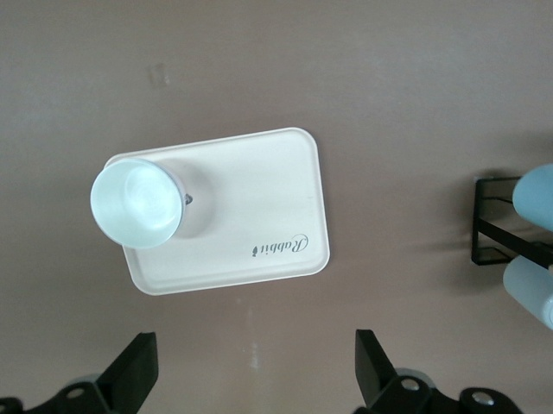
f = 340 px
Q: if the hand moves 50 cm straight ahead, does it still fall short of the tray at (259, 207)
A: no
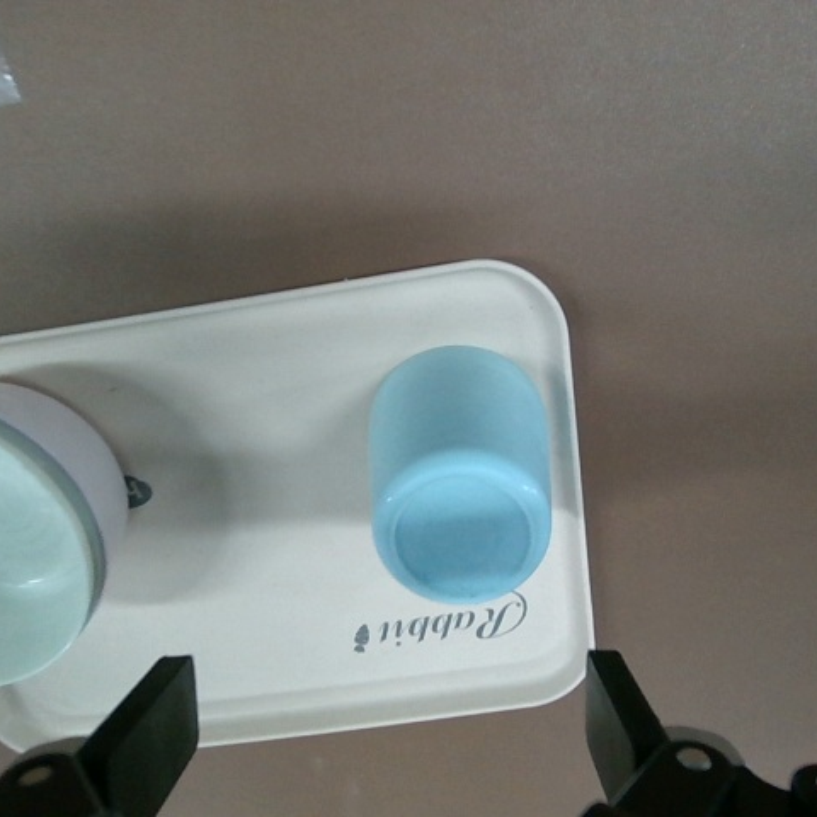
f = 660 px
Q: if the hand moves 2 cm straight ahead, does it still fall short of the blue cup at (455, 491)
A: yes
